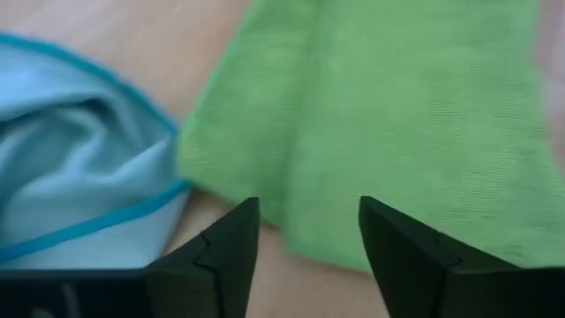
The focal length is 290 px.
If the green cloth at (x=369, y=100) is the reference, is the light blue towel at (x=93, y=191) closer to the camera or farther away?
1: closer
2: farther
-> 1
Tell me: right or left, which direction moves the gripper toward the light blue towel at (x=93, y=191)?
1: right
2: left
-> 2
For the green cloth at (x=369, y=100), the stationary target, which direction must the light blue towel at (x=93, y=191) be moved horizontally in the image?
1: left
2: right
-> 2
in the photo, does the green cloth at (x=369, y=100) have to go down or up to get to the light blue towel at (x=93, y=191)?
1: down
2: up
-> 1
